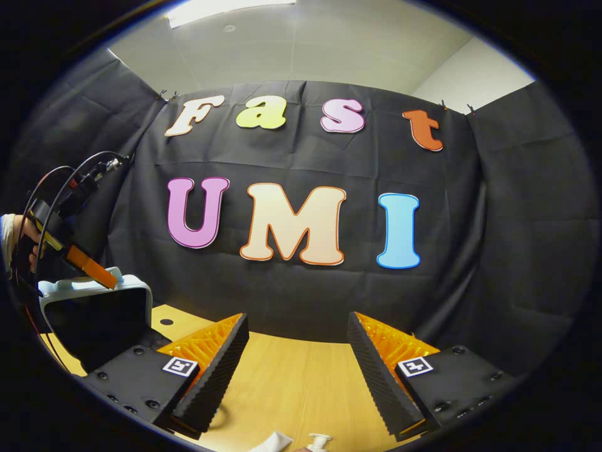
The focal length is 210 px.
How far does the camera sit from the spot at pixel [270, 344] in inches? A rough figure will do.
24
How far does the camera sit from the spot at pixel [186, 197] in inches? A rough figure will do.
29
How far does the camera sit from the spot at pixel [296, 374] in inches? A rough figure will do.
17
How far does the camera sit from the spot at pixel [237, 267] in inches? A rough figure will do.
28
How far does the camera sit from the spot at pixel [348, 181] in inches? A rough figure will do.
30
How far does the camera sit from the spot at pixel [375, 358] in inches? A rough figure will do.
3
